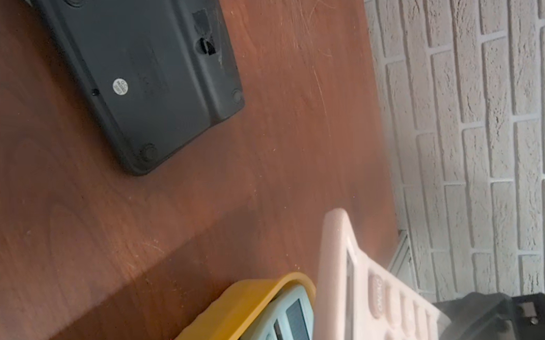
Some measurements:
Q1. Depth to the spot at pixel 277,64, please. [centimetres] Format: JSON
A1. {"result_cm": 40.4}

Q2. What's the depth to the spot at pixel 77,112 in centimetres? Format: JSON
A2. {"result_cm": 23.3}

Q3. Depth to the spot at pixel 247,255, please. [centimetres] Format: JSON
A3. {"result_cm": 34.8}

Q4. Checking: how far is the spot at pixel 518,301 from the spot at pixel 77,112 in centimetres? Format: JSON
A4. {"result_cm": 33.4}

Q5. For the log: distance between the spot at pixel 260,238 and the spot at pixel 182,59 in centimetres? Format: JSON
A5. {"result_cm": 18.2}

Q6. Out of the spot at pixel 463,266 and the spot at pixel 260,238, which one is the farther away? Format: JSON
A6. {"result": "spot at pixel 463,266"}

